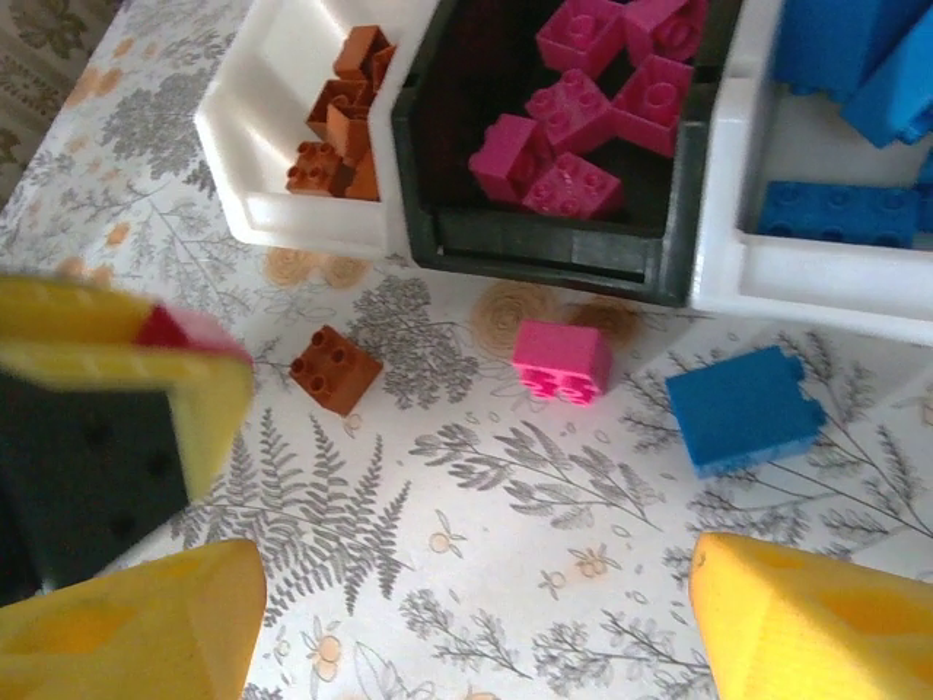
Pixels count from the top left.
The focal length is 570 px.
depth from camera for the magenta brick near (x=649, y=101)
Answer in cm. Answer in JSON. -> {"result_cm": 24.5}
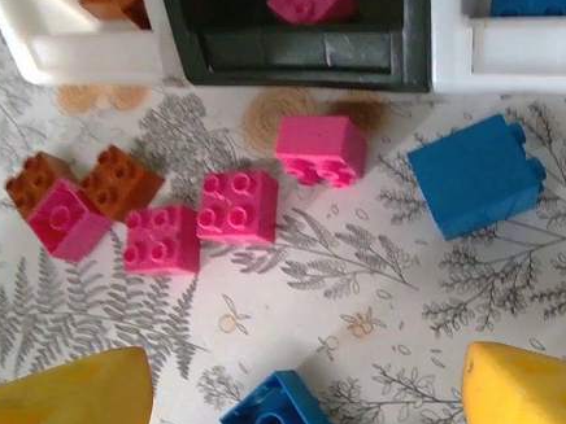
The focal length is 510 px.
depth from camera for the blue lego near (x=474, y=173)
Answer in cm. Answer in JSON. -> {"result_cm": 18.6}
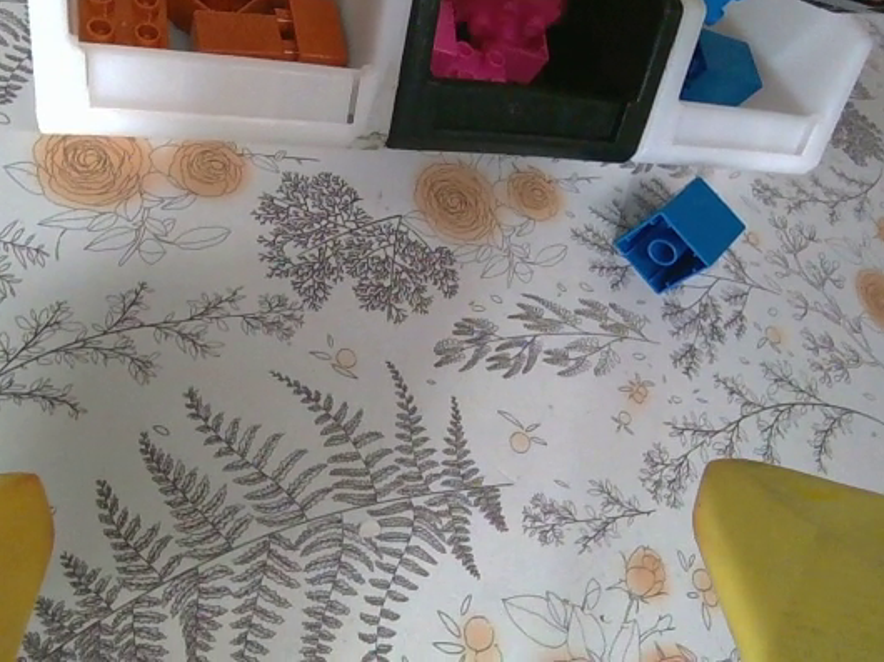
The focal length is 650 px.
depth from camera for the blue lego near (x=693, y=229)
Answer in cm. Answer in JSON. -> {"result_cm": 27.9}
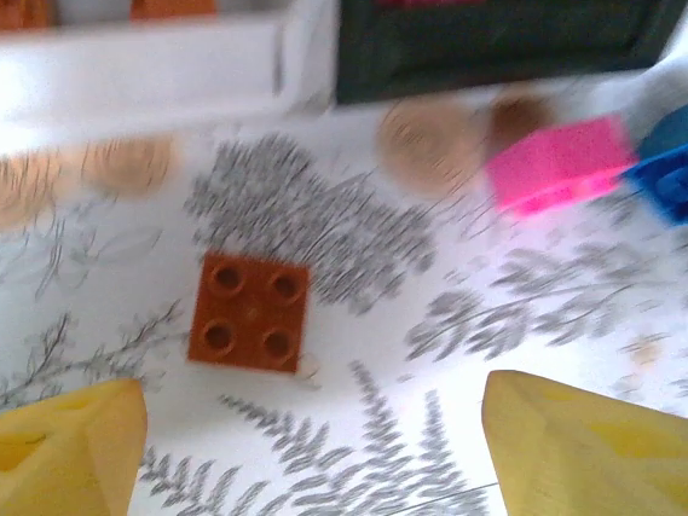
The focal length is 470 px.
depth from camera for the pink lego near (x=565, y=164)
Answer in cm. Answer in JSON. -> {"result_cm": 14.7}
